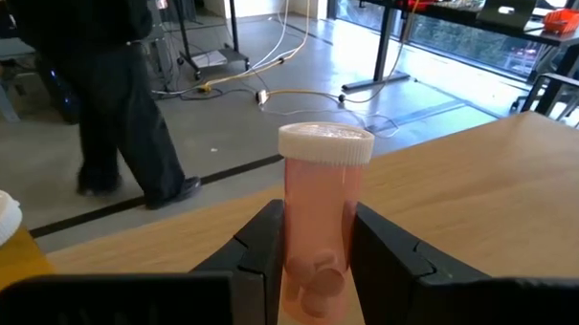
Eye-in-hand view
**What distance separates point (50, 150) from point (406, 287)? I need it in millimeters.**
2530

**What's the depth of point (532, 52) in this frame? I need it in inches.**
102.0

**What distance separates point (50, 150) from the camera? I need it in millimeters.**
2017

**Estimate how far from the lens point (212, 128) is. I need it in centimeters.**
210.5

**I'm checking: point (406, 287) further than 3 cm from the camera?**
Yep.

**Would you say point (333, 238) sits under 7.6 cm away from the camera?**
Nope.

